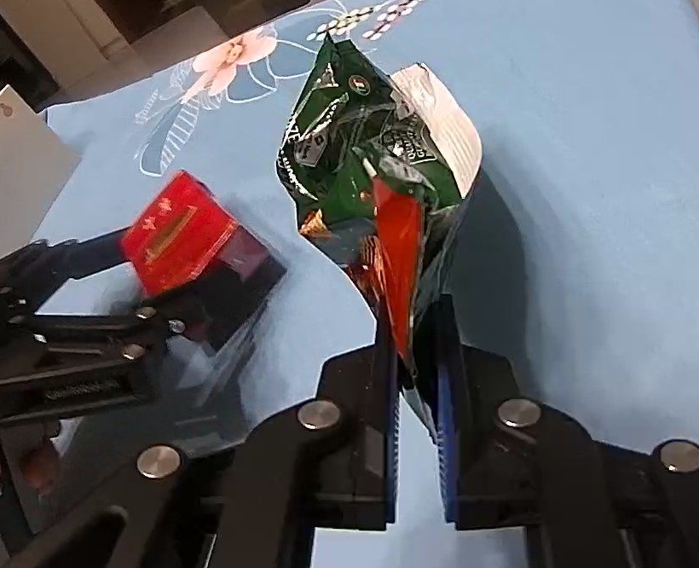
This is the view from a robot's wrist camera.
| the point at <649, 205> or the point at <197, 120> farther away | point at <197, 120> |
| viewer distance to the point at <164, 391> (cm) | 25 |
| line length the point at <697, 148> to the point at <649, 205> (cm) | 3 |
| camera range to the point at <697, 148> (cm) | 16 |
